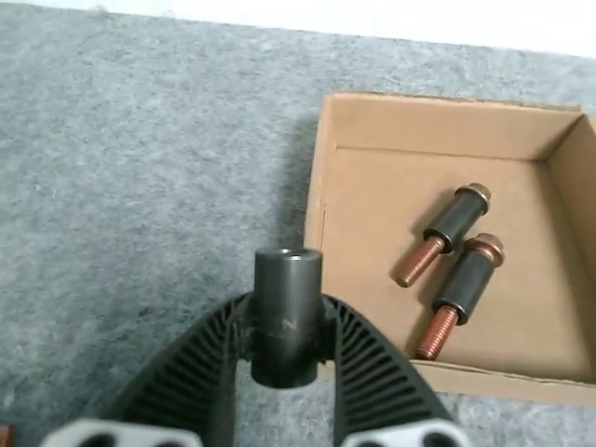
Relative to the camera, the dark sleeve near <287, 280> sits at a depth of 11 cm.
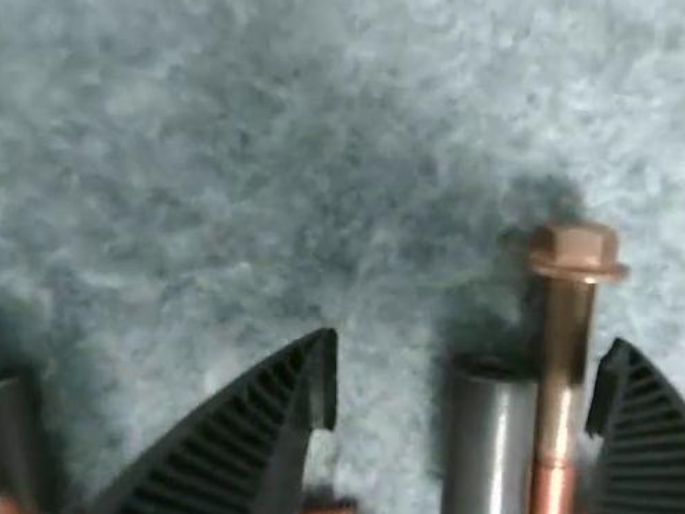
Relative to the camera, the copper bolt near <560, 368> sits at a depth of 12 cm.
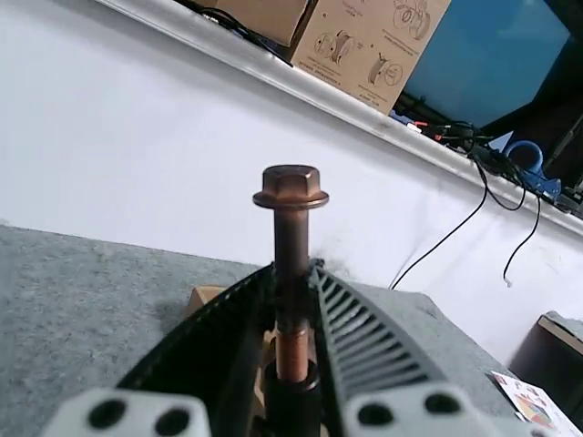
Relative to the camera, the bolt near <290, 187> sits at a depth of 11 cm.
